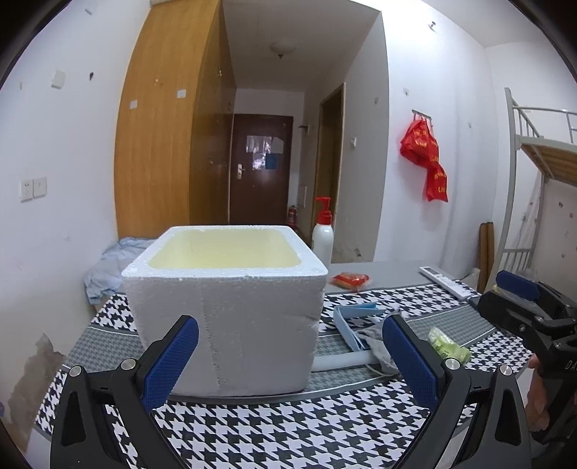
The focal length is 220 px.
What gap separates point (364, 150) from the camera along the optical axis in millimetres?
1625

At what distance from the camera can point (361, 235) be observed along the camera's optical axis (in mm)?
1711

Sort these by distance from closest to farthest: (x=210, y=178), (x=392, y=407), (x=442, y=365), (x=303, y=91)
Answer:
1. (x=442, y=365)
2. (x=392, y=407)
3. (x=210, y=178)
4. (x=303, y=91)

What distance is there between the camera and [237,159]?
3.616 meters

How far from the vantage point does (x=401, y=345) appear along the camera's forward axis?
0.268 ft

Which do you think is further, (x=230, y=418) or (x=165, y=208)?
(x=165, y=208)

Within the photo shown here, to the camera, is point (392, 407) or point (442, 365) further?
point (392, 407)

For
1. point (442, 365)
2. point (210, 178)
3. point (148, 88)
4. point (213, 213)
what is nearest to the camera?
point (442, 365)

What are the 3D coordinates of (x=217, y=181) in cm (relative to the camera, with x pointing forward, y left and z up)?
(247.4, 82.5, 62.3)

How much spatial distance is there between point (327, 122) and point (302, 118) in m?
1.200

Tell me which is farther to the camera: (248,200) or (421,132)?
(248,200)

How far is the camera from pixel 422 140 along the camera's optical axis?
1.206m

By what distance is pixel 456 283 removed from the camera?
0.466 metres

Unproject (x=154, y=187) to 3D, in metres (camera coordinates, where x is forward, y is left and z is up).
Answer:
(1.237, 0.863, 0.320)

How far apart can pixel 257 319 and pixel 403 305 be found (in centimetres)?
37.0

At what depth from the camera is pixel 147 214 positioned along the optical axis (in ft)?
4.183

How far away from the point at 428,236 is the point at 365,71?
149.5 cm

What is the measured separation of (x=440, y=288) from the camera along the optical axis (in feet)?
1.588

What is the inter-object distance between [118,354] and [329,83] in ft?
9.931

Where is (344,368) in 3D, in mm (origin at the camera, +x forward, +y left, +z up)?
(255, -77, -180)

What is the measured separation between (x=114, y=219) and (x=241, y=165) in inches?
107.08

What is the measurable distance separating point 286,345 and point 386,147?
4.884ft

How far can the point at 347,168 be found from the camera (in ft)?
6.391
